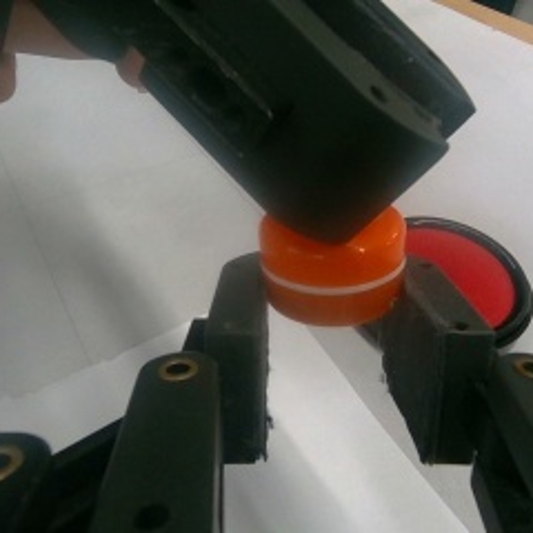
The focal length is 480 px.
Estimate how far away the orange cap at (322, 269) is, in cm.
7.9
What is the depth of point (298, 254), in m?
0.07
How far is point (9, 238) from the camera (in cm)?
20.5
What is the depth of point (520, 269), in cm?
18.6
